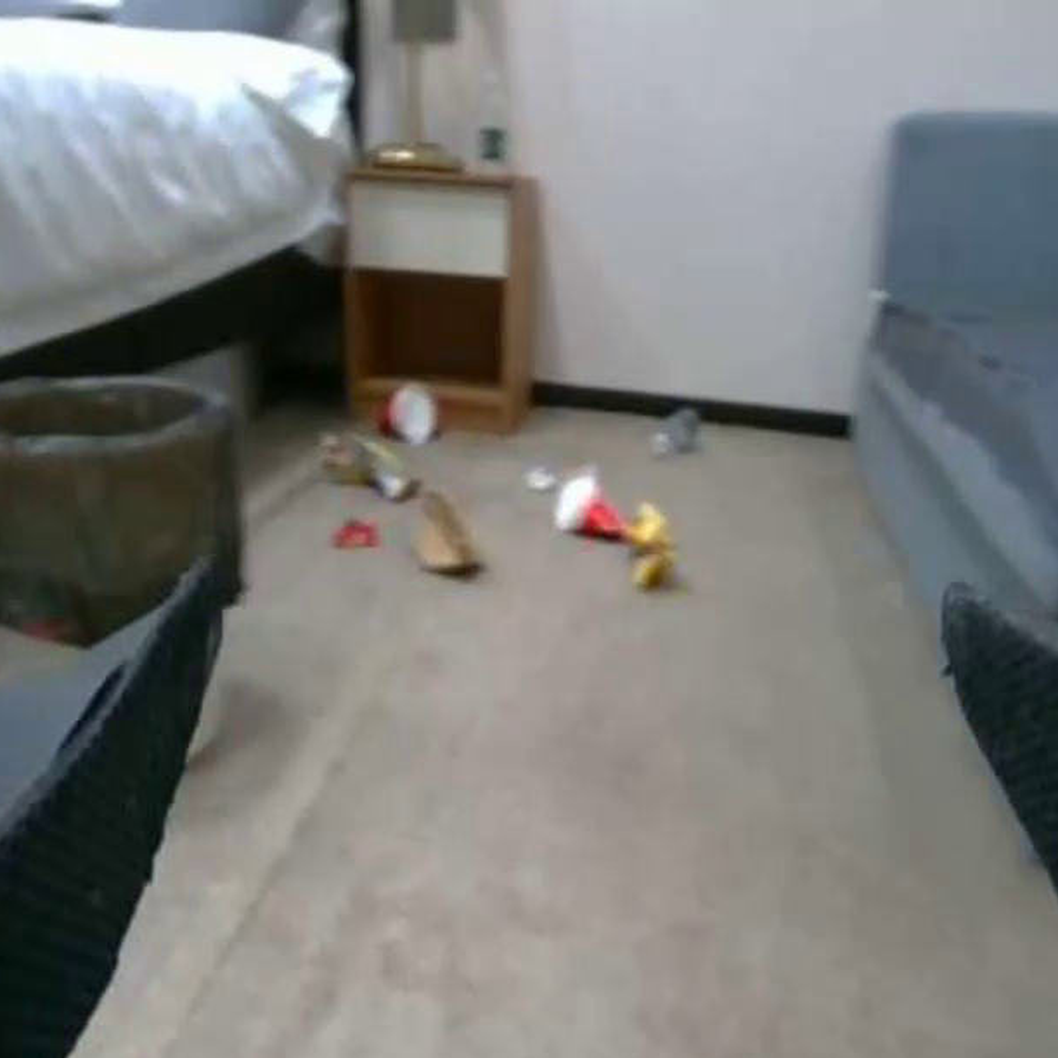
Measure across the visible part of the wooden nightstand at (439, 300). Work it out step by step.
Physical span ≈ 42.4 cm
Opposite edges: (344, 297), (533, 303)
Span in pixels = sqrt((533 - 344)^2 + (303 - 297)^2) = 189 px
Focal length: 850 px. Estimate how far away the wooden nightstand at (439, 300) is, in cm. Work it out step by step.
Depth = focal length * physical span / span in pixels = 850 * 42.4 / 189 = 190.7 cm
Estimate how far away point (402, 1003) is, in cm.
60.8
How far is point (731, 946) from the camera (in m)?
0.666
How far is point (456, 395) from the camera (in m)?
1.929
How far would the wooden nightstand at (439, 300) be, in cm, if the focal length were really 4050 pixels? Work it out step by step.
Depth = focal length * physical span / span in pixels = 4050 * 42.4 / 189 = 908.6 cm
